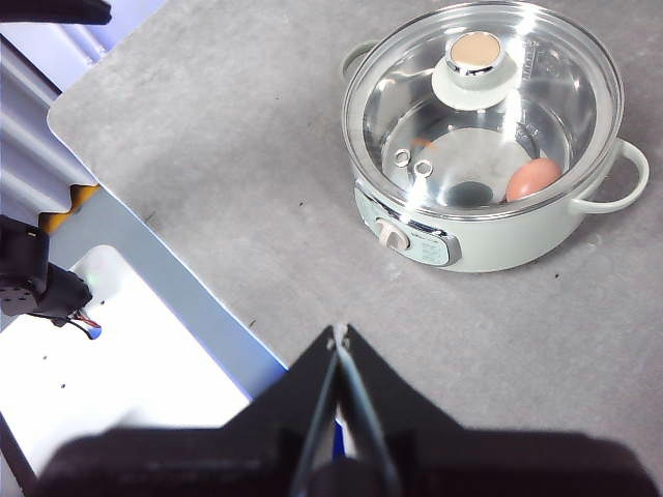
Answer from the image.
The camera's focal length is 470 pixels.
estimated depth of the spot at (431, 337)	47.9 centimeters
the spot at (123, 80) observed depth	75.4 centimeters
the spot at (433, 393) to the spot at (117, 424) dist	34.0 centimeters
